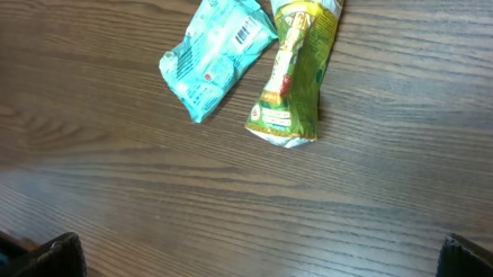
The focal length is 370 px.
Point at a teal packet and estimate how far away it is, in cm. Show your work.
Position in the image: (231, 33)
Opposite edges: (188, 28), (241, 74)
Size in the image = sqrt((241 - 188)^2 + (74 - 28)^2) = 70 px
True size ≈ 7.0 cm
Distance = focal length * true size / size in the image = 370 * 7.0 / 70 = 37.0 cm
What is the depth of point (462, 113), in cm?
28.3
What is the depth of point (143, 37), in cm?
41.5
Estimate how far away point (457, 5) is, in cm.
28.0
